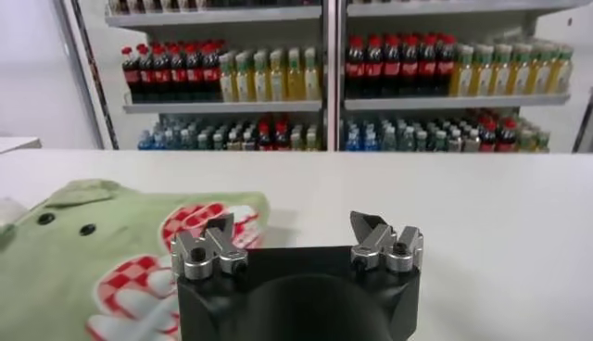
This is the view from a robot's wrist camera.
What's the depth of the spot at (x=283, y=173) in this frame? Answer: 0.44 m
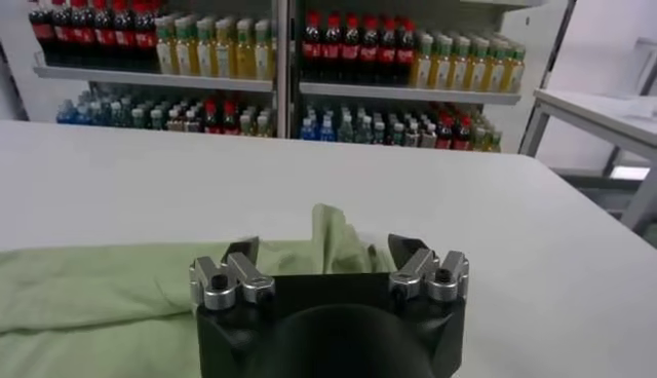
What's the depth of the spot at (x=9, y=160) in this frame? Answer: 0.42 m
